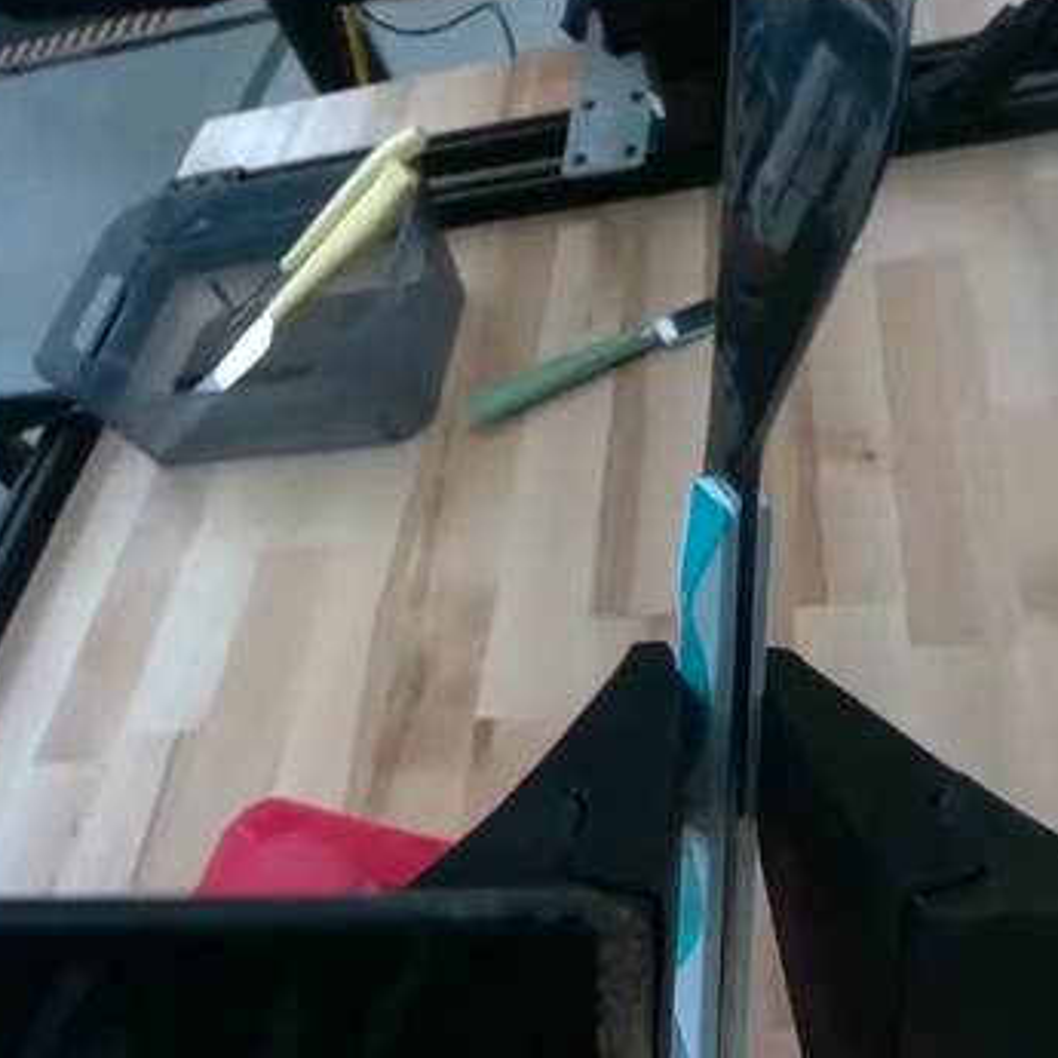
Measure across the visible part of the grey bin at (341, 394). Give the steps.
Real size ≈ 21.7 cm
Edges: (47, 338), (461, 291)
Apparent size = sqrt((461 - 47)^2 + (338 - 291)^2) = 417 px
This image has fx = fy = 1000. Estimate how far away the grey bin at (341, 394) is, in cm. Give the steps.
Distance = focal length * real size / apparent size = 1000 * 21.7 / 417 = 52.0 cm
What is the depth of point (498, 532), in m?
0.47
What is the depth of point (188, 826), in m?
0.42
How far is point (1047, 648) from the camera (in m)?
0.37
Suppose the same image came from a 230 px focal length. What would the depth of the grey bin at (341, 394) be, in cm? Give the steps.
Distance = focal length * real size / apparent size = 230 * 21.7 / 417 = 12.0 cm
